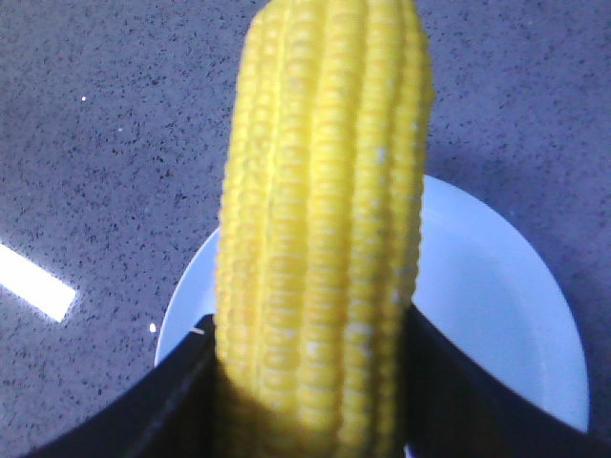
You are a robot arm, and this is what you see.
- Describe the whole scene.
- A yellow ear of corn stands out in the foreground, between dark gripper fingers at the bottom of the view. Behind it is a pale, round plate on a dark, speckled surface. A bright streak of light falls on the surface at the left.
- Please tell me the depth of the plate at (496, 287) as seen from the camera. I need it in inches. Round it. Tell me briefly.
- The z-distance from the camera to the plate at (496, 287) is 8 inches.
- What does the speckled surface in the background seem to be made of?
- Stone, perhaps granite
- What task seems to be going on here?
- Picking up or placing an item at a plate
